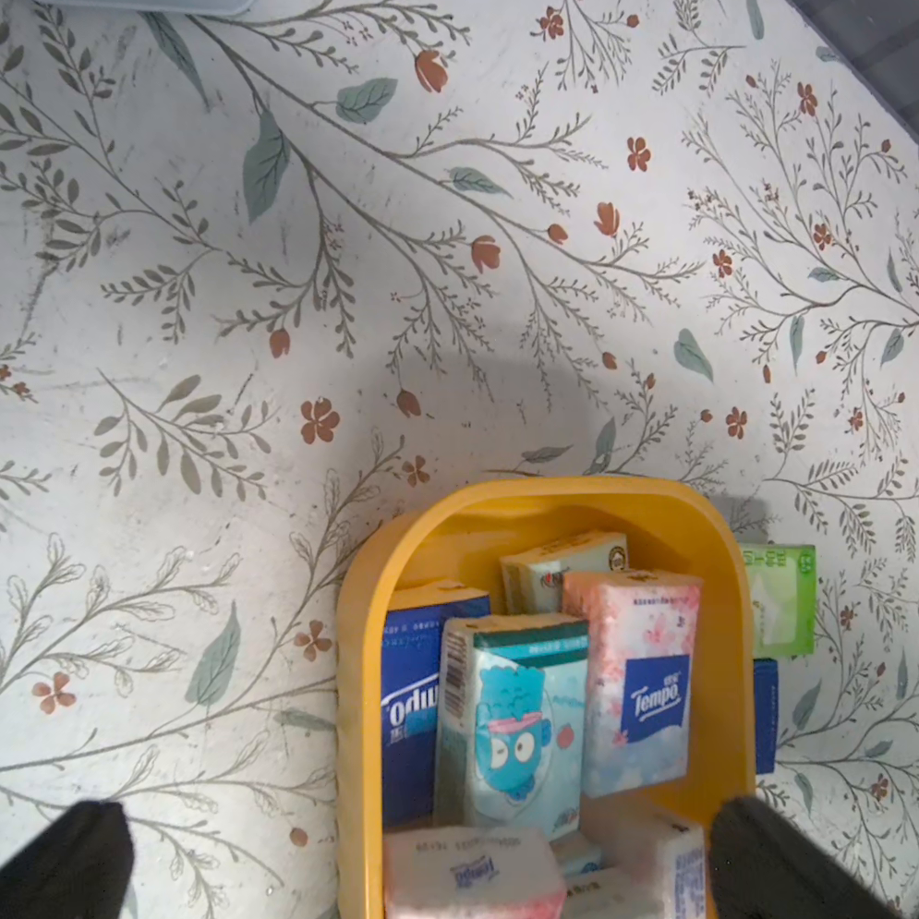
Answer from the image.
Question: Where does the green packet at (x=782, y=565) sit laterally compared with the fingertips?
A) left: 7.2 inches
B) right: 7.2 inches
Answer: B)

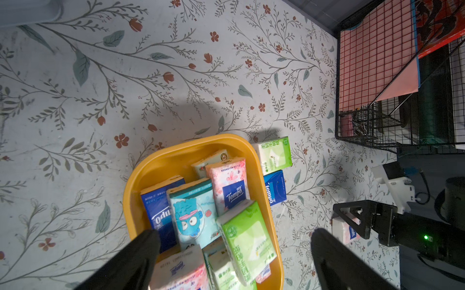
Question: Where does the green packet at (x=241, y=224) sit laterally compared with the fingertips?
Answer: Right: 0.4 inches.

